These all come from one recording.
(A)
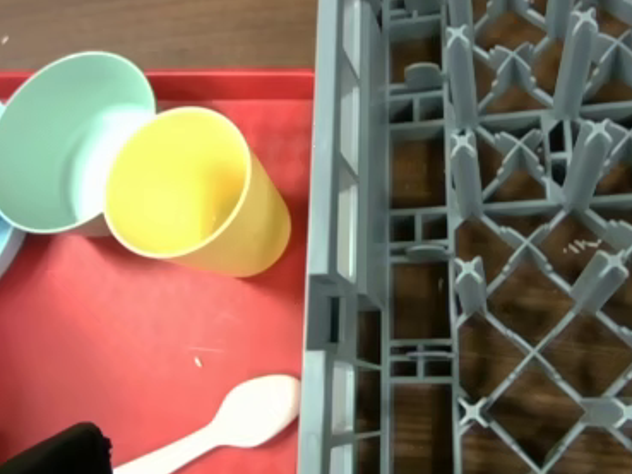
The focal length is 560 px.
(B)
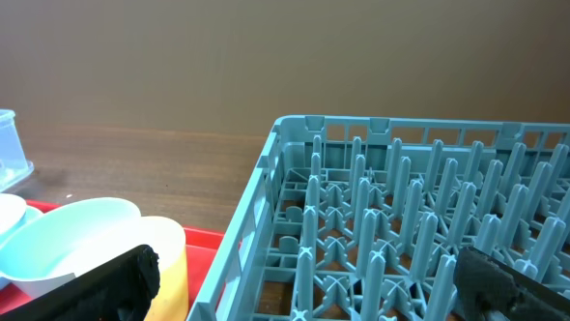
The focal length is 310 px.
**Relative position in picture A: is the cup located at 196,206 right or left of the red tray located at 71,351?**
Right

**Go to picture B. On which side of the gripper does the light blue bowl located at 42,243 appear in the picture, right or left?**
Left

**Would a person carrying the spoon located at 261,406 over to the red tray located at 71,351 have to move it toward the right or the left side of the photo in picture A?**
Left

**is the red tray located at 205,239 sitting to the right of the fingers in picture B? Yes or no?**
No

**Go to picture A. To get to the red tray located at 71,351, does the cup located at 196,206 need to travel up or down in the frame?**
Down

